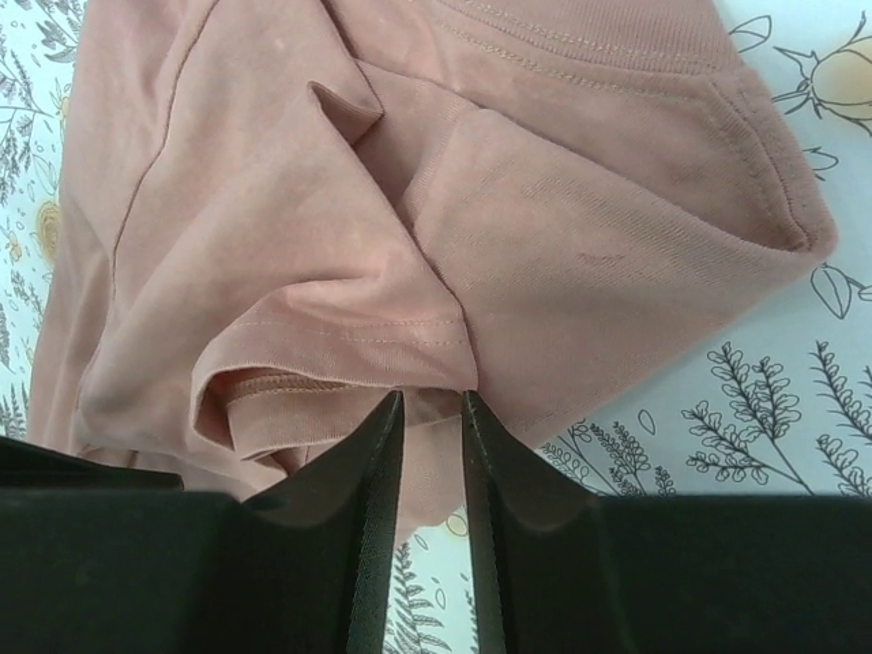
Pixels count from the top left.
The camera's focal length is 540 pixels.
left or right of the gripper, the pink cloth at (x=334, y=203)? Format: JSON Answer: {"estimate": "left"}
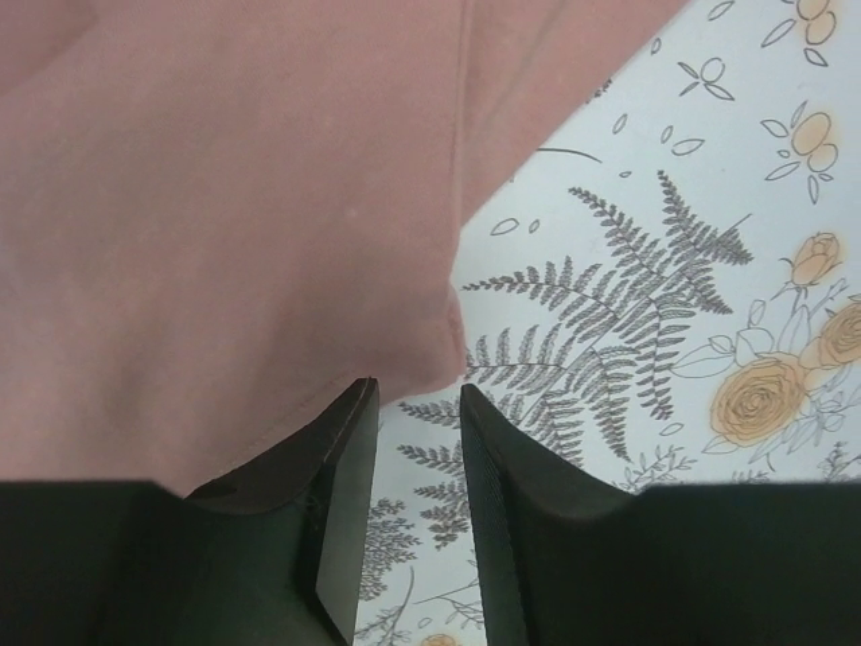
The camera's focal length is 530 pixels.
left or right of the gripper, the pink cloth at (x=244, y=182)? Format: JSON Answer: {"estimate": "left"}
